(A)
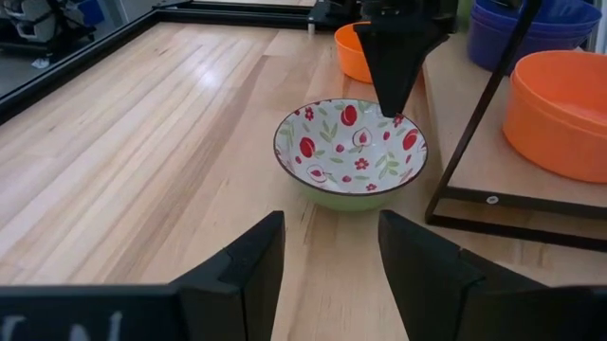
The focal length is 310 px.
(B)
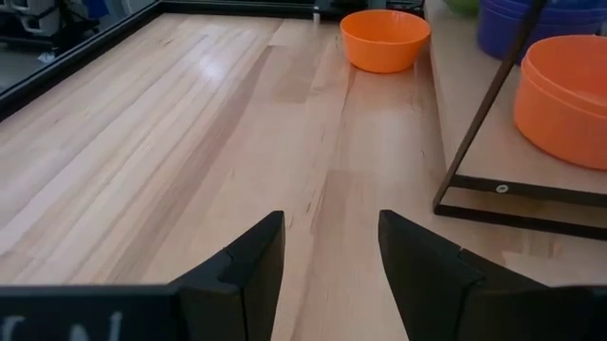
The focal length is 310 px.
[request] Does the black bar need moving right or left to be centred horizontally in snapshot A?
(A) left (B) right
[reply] (A)
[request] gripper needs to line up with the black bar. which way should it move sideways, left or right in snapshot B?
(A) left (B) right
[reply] (B)
